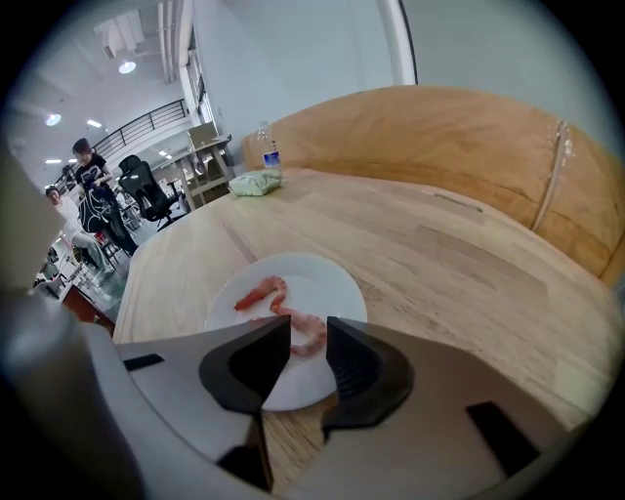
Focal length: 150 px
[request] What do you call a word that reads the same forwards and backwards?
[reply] A word that reads the same in both directions is called a palindrome.
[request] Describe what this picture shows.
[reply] A gripper with black fingertips reaches toward a white plate holding pinkish, shrimp-like items on a wooden table, with a tan padded surface behind it and people in a bright room to the left.
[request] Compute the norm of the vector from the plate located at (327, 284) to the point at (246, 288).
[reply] 97 mm
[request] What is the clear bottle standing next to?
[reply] It is next to a pale green, crumpled-looking packet.
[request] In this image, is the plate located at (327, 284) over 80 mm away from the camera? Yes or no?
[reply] Yes
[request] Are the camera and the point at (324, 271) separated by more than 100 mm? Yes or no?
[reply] Yes
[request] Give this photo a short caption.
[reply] Gripper above a tabletop plate
